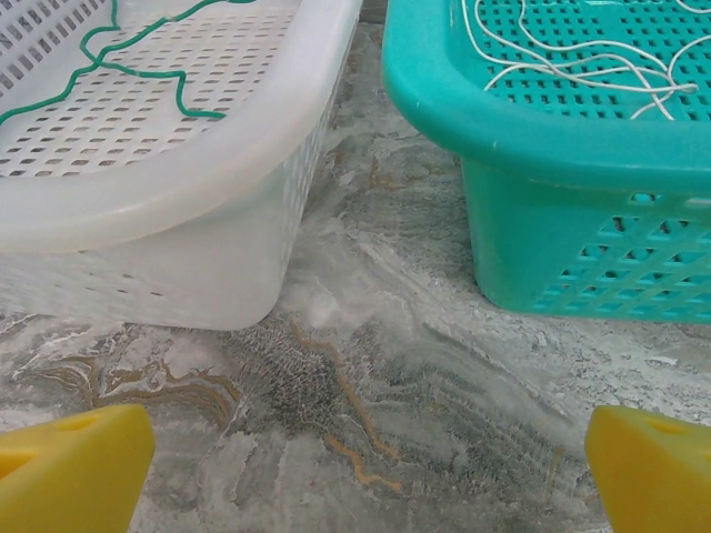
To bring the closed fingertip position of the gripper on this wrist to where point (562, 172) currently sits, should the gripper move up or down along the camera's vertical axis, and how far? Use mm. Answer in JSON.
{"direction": "up", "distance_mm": 49}

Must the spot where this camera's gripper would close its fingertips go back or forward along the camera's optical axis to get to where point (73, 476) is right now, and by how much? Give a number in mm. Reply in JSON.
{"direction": "back", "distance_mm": 21}

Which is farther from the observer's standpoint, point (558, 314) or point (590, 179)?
point (558, 314)

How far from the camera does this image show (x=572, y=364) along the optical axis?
15.2 cm

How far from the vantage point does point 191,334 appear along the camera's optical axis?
168 millimetres

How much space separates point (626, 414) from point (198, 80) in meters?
0.287

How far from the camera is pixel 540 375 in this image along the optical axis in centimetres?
15.1

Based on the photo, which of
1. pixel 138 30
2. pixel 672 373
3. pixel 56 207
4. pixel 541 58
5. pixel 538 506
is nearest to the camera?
pixel 56 207

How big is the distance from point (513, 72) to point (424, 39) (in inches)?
7.94

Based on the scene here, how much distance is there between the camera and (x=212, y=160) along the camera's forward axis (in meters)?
0.064

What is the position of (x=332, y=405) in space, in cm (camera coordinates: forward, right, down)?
(14.9, -1.0, 4.7)

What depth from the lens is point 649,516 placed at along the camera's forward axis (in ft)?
0.246

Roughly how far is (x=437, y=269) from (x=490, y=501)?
0.283ft

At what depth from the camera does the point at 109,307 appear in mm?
152

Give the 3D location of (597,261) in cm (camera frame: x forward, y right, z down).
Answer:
(11.4, 6.2, -0.1)

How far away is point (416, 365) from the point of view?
6.13 inches

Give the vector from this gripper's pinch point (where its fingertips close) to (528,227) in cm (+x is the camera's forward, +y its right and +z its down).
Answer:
(1.1, 3.9, -4.5)

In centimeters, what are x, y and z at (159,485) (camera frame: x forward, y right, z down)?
(13.7, -6.4, 6.9)

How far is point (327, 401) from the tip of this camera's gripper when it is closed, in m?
0.059

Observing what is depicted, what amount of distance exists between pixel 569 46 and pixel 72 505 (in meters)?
0.321

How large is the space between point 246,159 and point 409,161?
166 millimetres

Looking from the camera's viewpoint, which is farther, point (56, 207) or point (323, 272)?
point (323, 272)

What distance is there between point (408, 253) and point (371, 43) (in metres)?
0.184

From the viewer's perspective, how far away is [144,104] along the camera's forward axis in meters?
0.262

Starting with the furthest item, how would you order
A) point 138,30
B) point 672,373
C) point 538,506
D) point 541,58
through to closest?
point 138,30 > point 541,58 > point 672,373 > point 538,506

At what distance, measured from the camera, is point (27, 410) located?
154mm

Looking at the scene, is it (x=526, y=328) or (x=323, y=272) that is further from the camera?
(x=323, y=272)
